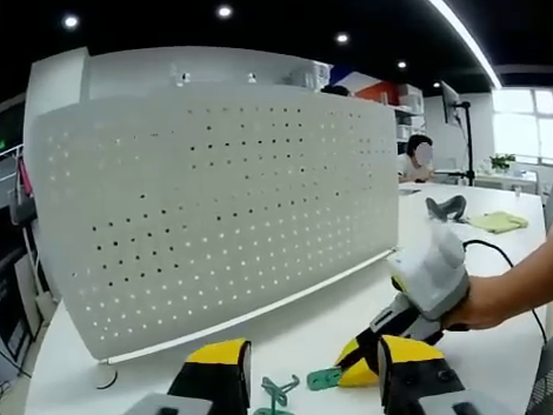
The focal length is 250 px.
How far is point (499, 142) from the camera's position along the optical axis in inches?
141.34

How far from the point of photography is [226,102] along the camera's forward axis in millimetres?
335

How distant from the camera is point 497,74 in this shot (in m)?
2.803

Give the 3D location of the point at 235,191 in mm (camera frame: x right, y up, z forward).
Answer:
(-60, 24, 362)

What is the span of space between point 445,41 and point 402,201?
3.671 metres

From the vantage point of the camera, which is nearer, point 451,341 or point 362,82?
point 451,341

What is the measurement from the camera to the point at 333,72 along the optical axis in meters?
3.557

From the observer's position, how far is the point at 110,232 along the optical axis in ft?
0.896

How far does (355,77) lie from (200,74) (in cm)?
271.6

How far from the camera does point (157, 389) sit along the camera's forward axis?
0.760 ft

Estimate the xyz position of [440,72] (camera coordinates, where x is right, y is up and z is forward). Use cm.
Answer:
(323.3, 290.6, 374.3)

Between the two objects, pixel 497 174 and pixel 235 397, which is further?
pixel 497 174

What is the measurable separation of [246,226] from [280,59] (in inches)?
133.67

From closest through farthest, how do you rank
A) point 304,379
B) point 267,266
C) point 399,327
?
point 399,327 → point 304,379 → point 267,266

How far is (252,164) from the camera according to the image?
37.0 cm

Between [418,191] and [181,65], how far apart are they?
9.020ft

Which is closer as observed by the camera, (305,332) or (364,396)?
(364,396)

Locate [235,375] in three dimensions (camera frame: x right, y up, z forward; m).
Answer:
(-0.017, -0.061, 0.076)

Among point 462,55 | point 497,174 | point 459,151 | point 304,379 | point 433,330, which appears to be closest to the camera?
point 433,330

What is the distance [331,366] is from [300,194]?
27.4 centimetres

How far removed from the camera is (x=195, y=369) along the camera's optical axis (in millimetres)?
77

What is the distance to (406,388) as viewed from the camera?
53 millimetres

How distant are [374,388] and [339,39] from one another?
153.06 inches
